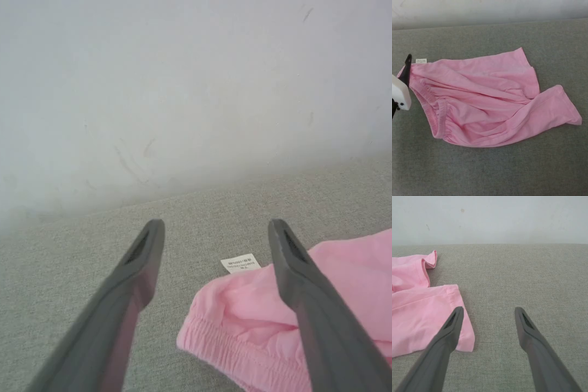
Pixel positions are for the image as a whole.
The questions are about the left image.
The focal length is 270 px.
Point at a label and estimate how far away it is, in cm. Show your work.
Pixel: (241, 263)
Edge pixels: (224, 267), (256, 260)
Size in pixels = √((256 - 224)² + (267 - 260)²) = 33 px
Actual size ≈ 2.7 cm
Depth = focal length × actual size / size in pixels = 270 × 2.7 / 33 = 22.1 cm
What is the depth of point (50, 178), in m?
0.360
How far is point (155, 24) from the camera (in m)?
0.260
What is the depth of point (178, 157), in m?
0.376
